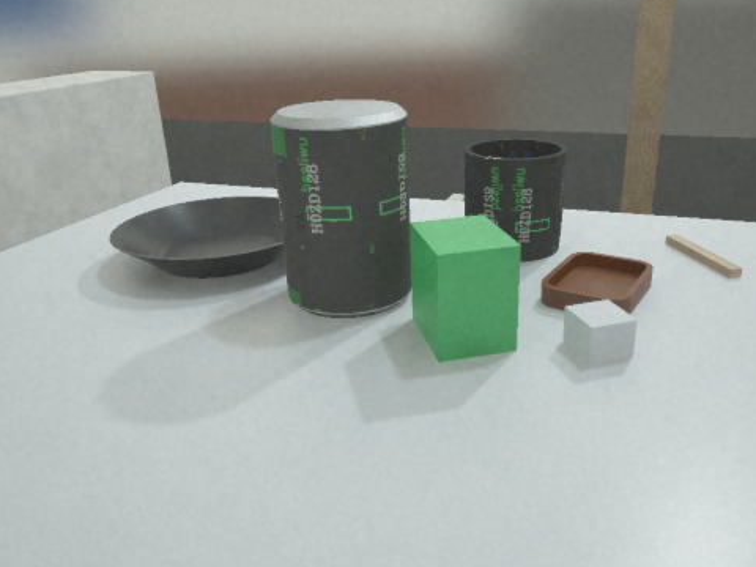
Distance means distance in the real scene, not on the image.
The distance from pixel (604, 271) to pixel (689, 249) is 71 millimetres.
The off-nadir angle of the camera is 67°.
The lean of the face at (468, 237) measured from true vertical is 90°.
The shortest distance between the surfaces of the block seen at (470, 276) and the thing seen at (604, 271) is 35 millimetres.
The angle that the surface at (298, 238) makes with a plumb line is 0°.
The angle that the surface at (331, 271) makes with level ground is 90°.
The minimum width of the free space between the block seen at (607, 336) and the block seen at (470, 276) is 26 millimetres.
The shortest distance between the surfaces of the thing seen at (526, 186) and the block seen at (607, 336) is 107 millimetres.
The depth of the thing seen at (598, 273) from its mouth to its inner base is 8 millimetres.
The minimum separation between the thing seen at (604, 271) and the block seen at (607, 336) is 18 millimetres.
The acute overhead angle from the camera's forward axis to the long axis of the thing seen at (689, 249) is 10°.
